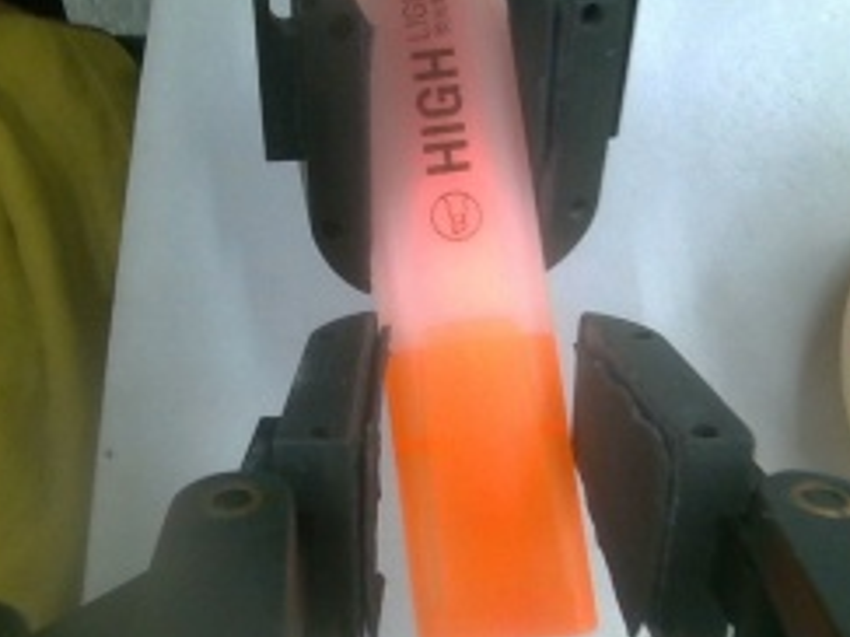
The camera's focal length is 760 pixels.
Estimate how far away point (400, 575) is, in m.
0.14
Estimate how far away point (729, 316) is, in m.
0.16
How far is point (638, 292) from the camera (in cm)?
16.3
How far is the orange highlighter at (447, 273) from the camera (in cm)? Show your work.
True span ≈ 1.9 cm
Edge pixels: (376, 283), (539, 262)
Span in pixels = √((539 - 376)² + (283 - 262)²) = 164 px
Distance = focal length · true span / span in pixels = 760 · 1.9 / 164 = 8.8 cm
